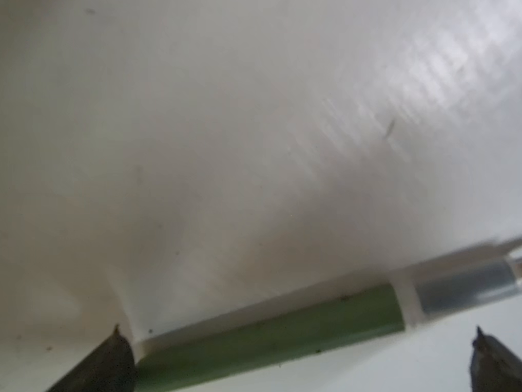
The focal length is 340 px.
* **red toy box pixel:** Can't see any red toy box.
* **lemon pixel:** Lemon not found.
